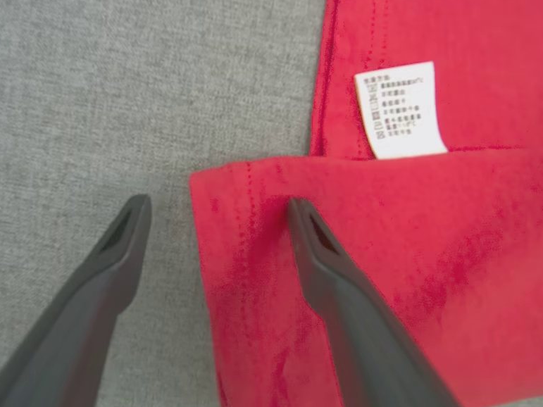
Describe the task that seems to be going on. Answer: The gripper seems to be handling or folding a piece of red fabric.
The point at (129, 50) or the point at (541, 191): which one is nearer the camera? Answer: point at (129, 50)
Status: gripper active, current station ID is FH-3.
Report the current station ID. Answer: Station ID FH-3
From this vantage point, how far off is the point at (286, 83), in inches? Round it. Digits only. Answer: 5
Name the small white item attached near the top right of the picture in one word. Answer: Label
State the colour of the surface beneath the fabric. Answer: The surface beneath the fabric is grey.
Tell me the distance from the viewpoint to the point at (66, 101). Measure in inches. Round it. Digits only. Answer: 4
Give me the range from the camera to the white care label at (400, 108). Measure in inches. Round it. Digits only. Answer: 5
